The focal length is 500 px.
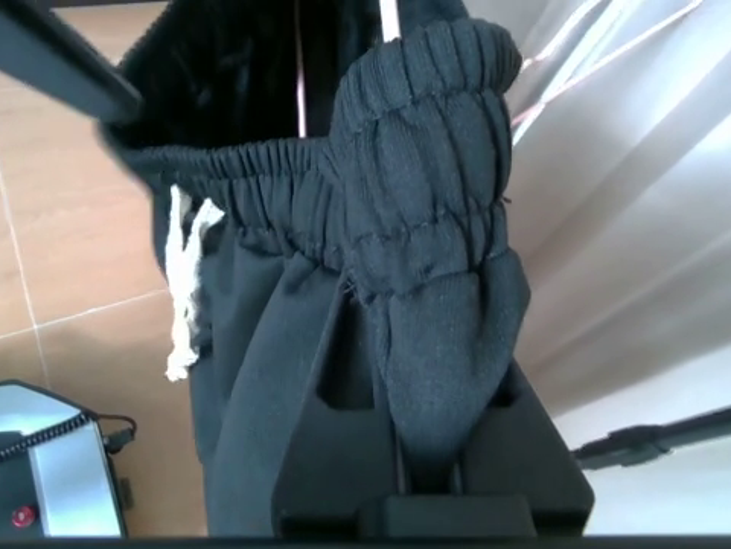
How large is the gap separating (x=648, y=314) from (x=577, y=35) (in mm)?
376

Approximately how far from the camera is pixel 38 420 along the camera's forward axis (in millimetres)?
797

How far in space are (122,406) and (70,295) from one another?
0.991ft

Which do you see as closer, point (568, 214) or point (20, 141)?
point (568, 214)

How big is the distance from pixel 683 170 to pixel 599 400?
40.7cm

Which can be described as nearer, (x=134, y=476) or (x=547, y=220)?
(x=547, y=220)

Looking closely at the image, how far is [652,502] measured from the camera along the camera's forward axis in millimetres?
791

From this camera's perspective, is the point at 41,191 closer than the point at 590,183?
No

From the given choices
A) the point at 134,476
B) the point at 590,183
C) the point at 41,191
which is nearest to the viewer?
the point at 590,183

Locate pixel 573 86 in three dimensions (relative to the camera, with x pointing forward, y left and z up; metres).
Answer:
(0.633, -0.269, 0.244)

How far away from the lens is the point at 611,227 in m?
0.66

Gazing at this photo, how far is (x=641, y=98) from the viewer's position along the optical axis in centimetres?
56.9

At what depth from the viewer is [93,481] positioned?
0.79 meters

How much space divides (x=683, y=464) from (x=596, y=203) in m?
0.41

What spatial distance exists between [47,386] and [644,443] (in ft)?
3.71

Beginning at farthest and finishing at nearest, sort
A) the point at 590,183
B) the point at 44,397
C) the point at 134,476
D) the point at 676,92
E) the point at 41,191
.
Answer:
the point at 41,191
the point at 134,476
the point at 44,397
the point at 590,183
the point at 676,92

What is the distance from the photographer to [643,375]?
2.311 ft

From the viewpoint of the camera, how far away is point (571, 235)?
0.73 metres

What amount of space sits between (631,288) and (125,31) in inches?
59.05

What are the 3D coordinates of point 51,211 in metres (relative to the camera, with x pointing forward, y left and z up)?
(1.230, 0.800, 0.161)

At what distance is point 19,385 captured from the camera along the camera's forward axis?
2.685 ft

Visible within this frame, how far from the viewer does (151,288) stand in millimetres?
1215

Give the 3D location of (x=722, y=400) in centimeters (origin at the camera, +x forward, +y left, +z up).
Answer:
(60.4, -44.4, -15.6)
